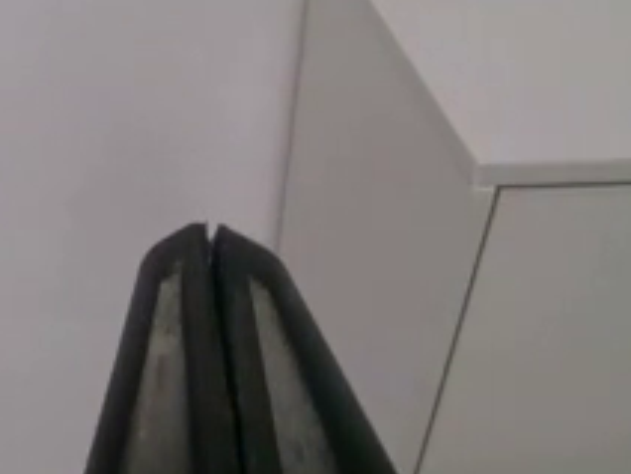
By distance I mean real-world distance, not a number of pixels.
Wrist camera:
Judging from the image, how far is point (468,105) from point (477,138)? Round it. About 3 centimeters, straight-line.
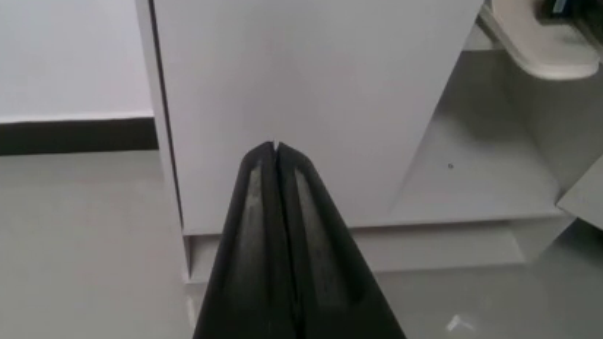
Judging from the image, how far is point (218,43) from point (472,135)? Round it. About 48 centimeters, straight-line.
